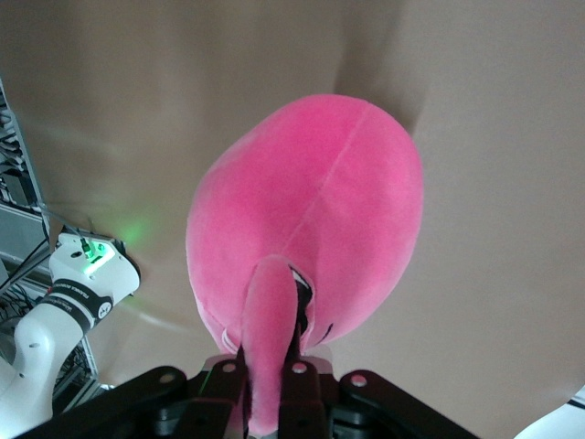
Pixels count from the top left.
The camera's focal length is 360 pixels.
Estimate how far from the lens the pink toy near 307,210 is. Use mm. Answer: ~171mm
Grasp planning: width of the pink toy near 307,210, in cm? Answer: ~15.8cm
